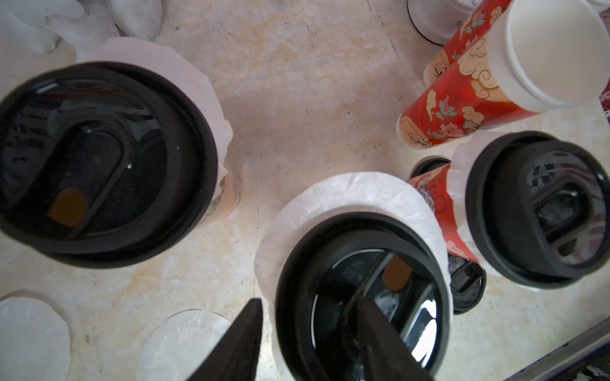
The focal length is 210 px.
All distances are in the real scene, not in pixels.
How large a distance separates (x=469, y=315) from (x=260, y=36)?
470 mm

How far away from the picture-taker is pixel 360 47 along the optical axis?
321 mm

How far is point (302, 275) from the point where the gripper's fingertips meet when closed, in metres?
0.014

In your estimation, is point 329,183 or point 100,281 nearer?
point 329,183

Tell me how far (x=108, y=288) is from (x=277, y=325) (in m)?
0.267

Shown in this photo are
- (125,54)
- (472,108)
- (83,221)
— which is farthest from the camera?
(472,108)

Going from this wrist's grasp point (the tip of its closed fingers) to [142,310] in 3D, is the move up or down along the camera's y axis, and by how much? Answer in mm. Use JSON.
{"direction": "down", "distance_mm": 82}

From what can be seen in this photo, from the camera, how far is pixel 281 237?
0.108 metres

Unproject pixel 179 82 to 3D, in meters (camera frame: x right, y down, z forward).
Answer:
(-0.067, -0.051, 0.111)

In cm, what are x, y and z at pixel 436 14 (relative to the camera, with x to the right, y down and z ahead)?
(18.6, -23.6, 31.0)

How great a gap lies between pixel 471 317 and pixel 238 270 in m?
0.326

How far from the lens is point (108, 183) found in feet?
0.287

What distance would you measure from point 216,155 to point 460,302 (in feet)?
1.123

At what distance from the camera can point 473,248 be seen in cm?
13.5

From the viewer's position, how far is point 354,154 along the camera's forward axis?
0.302 meters

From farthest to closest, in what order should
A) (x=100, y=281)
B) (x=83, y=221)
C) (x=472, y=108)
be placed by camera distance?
(x=100, y=281), (x=472, y=108), (x=83, y=221)

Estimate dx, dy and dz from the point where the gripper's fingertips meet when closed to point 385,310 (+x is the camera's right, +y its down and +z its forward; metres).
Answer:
(0.035, 0.002, 0.003)

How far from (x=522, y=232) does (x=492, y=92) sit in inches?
4.46

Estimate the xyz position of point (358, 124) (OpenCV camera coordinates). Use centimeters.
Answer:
(7.3, -8.5, 30.8)

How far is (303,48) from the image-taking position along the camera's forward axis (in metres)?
0.308

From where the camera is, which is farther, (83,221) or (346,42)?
(346,42)

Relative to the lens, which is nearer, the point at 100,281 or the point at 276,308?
the point at 276,308

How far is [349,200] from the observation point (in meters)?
0.110

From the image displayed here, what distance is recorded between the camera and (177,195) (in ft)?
0.304

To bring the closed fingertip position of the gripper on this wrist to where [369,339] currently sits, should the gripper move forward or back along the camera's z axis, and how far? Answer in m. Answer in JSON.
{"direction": "back", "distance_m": 0.018}

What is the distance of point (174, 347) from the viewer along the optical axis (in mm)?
247
